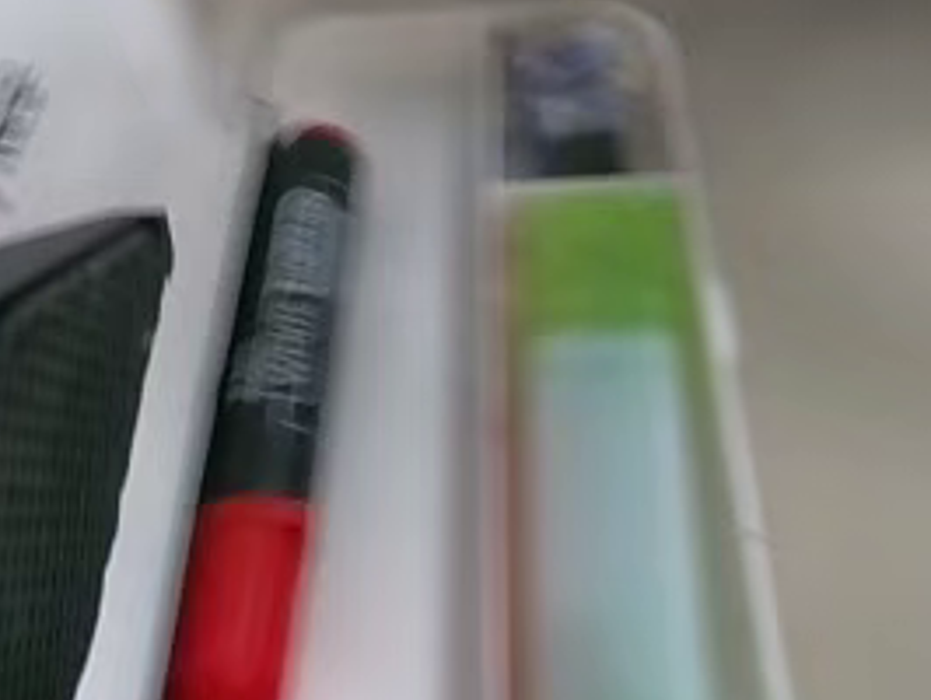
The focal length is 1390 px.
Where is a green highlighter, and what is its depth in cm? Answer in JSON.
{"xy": [617, 691], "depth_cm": 19.9}
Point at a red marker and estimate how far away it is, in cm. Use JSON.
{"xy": [222, 684], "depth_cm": 19.8}
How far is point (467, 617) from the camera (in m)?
0.215
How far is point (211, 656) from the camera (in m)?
0.200
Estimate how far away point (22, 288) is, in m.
0.078
